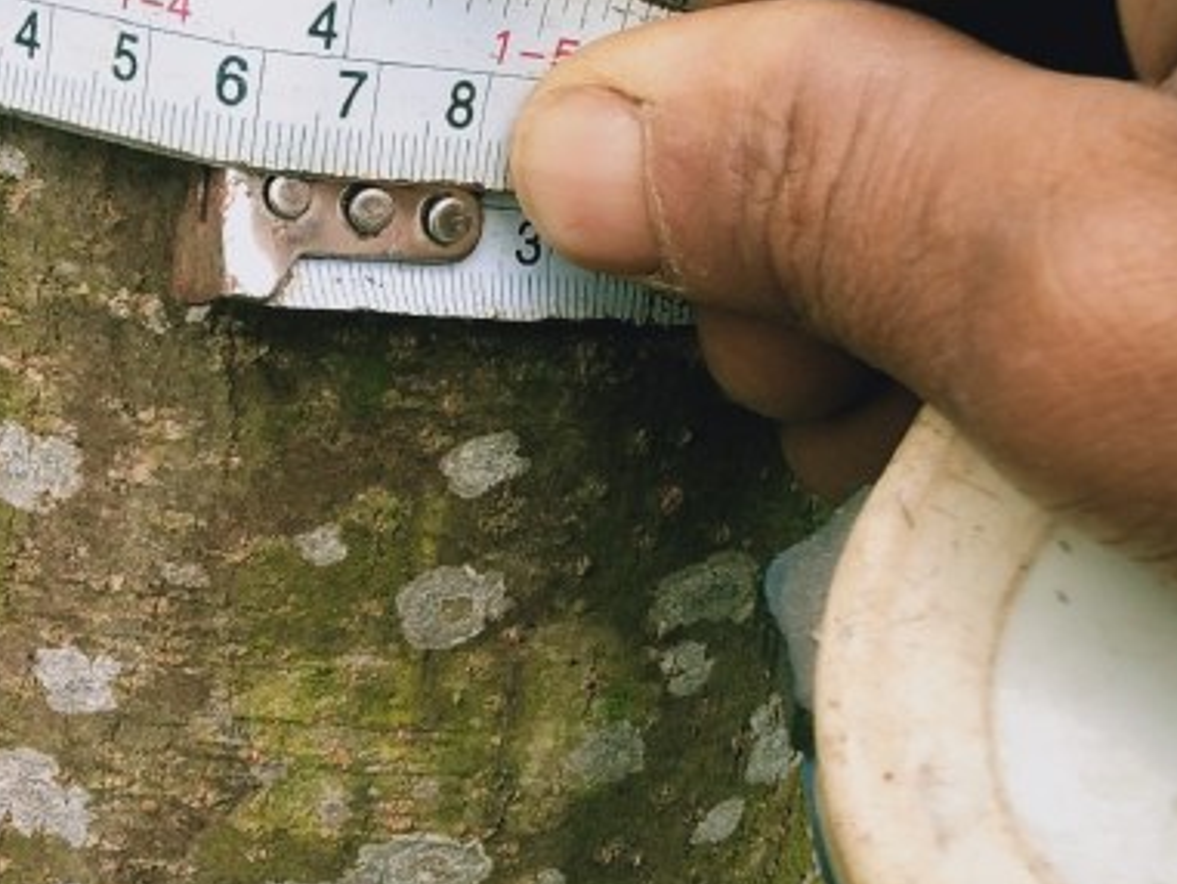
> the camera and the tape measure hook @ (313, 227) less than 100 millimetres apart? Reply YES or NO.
NO
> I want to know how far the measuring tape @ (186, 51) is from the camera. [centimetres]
27.1
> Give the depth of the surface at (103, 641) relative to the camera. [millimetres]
297
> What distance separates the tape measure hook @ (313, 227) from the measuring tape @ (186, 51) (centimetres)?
2.0
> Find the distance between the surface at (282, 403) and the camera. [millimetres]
285
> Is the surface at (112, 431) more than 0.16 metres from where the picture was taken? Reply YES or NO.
YES
